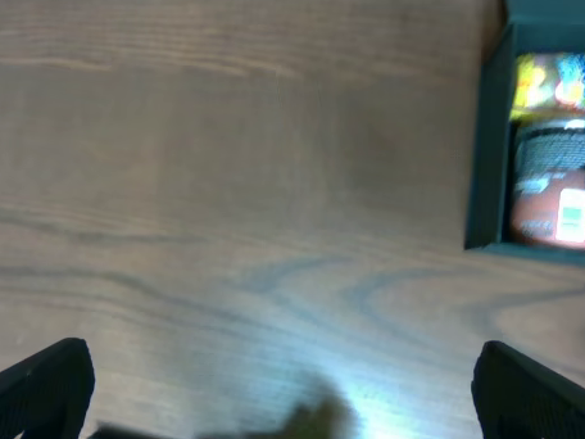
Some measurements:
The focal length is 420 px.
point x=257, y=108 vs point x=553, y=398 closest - Point x=553, y=398
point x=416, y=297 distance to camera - 15.4 inches
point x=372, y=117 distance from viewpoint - 16.5 inches
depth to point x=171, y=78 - 18.0 inches
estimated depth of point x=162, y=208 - 17.2 inches
